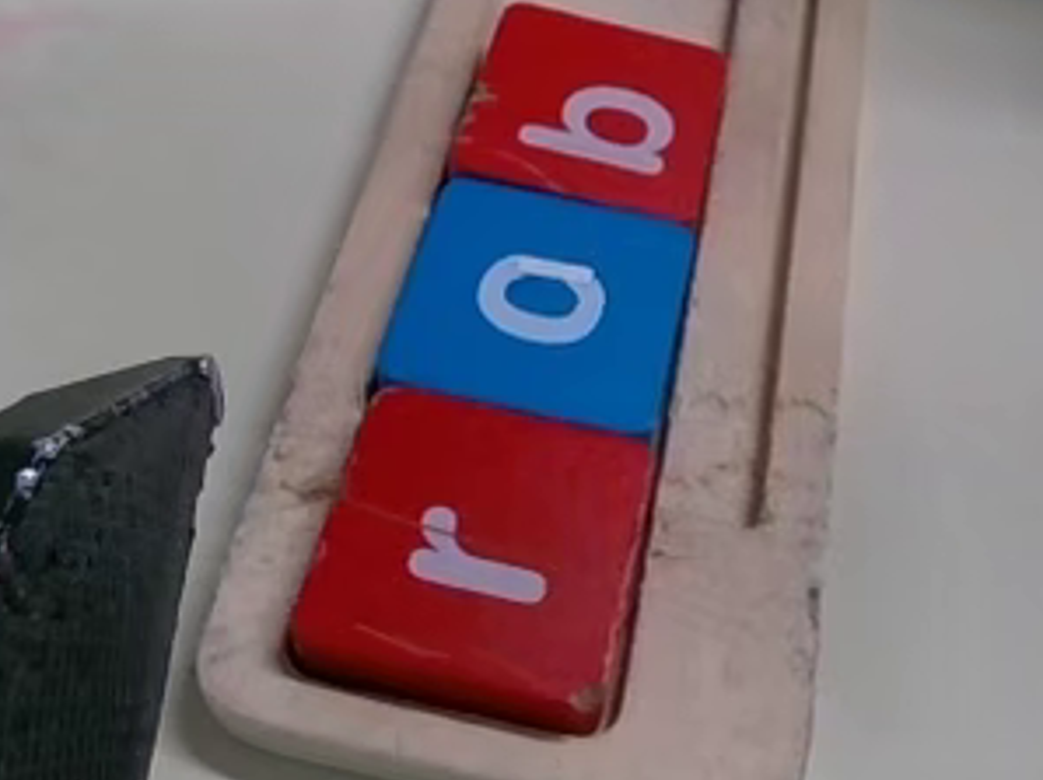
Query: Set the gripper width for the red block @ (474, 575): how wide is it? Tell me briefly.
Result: 30 mm wide.
